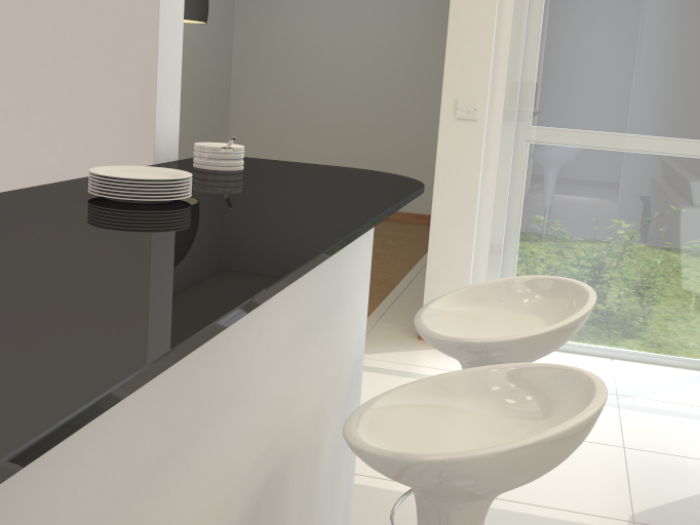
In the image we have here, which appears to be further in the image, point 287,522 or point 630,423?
point 630,423

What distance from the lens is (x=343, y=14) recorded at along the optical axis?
925 centimetres

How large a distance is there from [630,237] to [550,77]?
100cm

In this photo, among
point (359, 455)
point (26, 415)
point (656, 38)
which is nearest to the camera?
point (26, 415)

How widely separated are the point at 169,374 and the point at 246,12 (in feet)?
28.8

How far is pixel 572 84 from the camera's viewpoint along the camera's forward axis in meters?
4.98

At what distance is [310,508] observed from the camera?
6.80ft

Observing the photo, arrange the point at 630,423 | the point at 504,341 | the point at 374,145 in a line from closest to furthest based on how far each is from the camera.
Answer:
1. the point at 504,341
2. the point at 630,423
3. the point at 374,145

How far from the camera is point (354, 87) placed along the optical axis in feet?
30.7

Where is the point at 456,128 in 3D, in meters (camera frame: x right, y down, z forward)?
(0.59, -0.75, 5.02)

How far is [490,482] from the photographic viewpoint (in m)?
1.40

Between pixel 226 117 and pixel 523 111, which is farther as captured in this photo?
pixel 226 117

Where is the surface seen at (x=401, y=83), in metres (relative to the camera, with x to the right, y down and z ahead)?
(0.53, -1.83, 9.23)

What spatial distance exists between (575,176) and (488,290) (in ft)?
9.19

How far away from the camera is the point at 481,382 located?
5.80ft

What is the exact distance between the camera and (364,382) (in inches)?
177

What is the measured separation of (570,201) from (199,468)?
408cm

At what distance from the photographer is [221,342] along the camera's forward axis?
4.52 feet

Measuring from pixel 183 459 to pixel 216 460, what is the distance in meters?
0.14

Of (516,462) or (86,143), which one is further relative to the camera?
(86,143)

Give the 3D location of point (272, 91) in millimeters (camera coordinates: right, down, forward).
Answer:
(-821, -1811, 9577)

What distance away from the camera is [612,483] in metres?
3.56

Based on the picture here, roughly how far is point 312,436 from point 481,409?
0.45 meters
